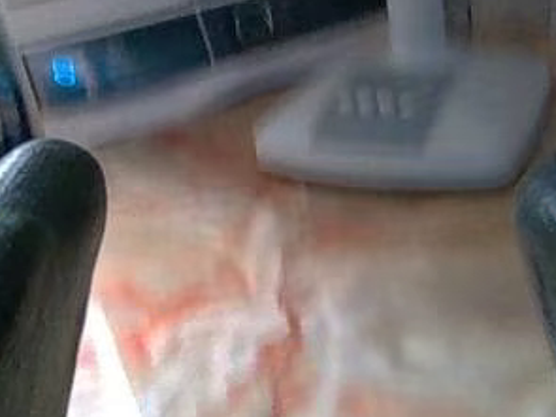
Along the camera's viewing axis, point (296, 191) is 67 cm out.
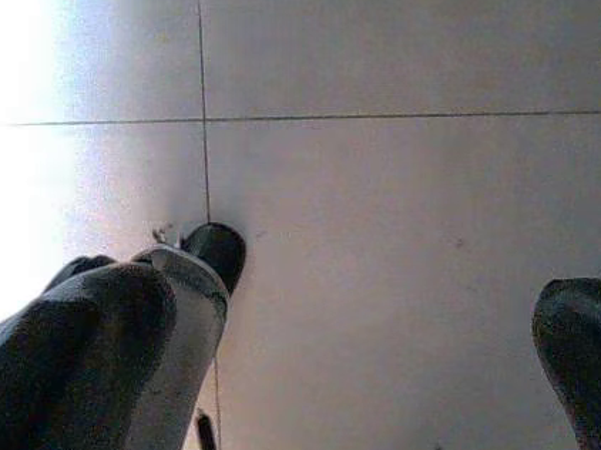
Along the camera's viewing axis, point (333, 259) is 62 cm out.
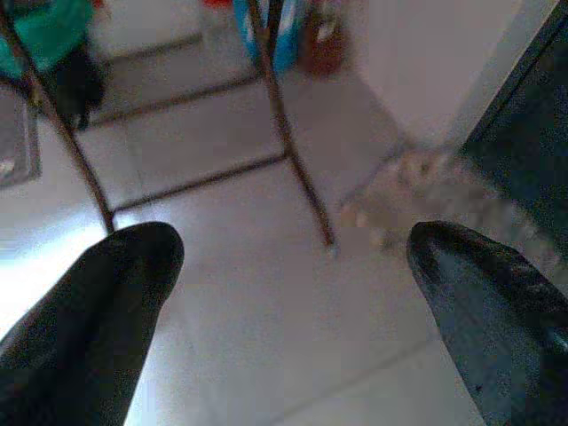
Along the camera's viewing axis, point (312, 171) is 89 cm out.
